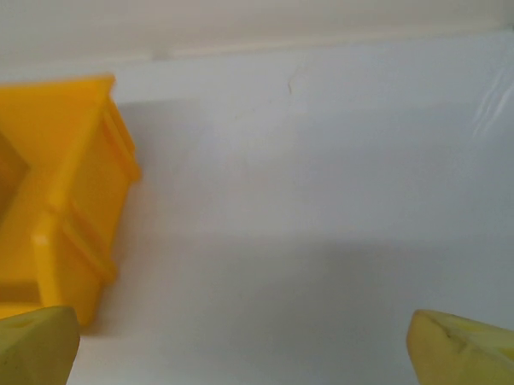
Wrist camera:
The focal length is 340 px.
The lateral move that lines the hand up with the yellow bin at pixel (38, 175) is 17.7 cm to the left.
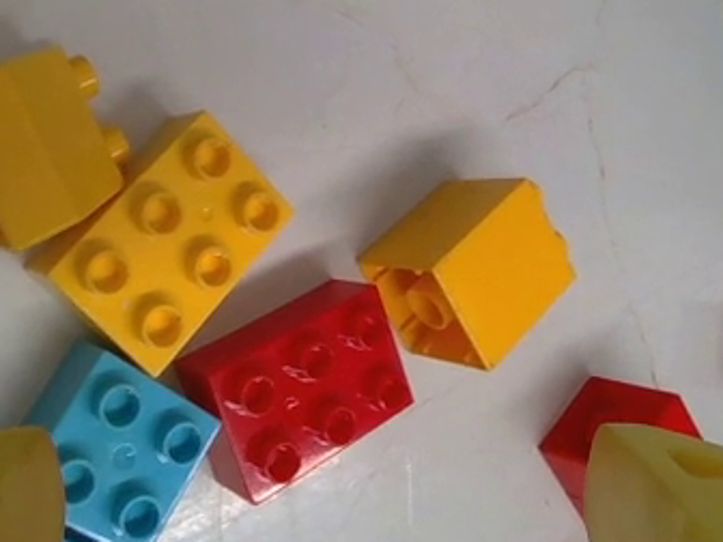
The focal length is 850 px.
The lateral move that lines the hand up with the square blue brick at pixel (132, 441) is 3.7 cm to the left.
